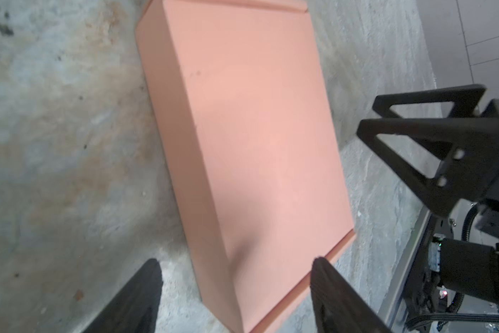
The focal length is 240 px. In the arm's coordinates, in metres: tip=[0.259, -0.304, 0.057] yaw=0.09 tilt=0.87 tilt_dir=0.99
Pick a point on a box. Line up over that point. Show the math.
Box: pixel (227, 45)
Where the gripper would land: (209, 259)
Offset right in the image ≈ 0.000 m
Offset up in the image ≈ 0.091 m
Image right, in the arm's axes = (cos(yaw), sin(yaw)) = (cos(0.09), sin(0.09)) = (0.996, 0.090)
Image up, in the arm's axes = (-sin(yaw), cos(yaw)) = (-0.090, 0.996)
Move = offset right × image right + offset up × image up = 0.000 × (0.996, 0.090) + 0.091 × (-0.090, 0.996) = (-0.008, 0.091) m
Goal = tip + move = (0.259, -0.304) + (-0.008, 0.091) = (0.251, -0.213) m
Distance to move = √((-0.008)² + 0.091²) = 0.091 m
Lined up before moving (within 0.02 m)? 0.091 ≥ 0.02, so no
